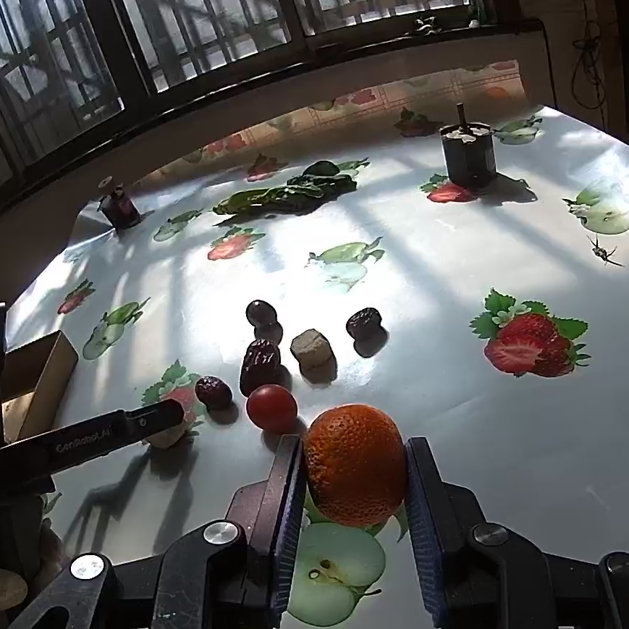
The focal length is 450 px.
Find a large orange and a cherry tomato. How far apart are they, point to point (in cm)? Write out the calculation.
Large orange: pixel (357, 467), depth ≈ 10.9 cm
Cherry tomato: pixel (273, 409), depth ≈ 26.5 cm
Difference across the image ≈ 4.9 cm
Depth difference = 26.5 − 10.9 = 15.6 cm
Total distance = √(difference across the image² + depth difference²) = √(4.9² + 15.6²) = 16.4 cm
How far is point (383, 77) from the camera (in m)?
1.203
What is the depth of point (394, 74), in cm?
119.9
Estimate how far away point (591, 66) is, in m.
1.141
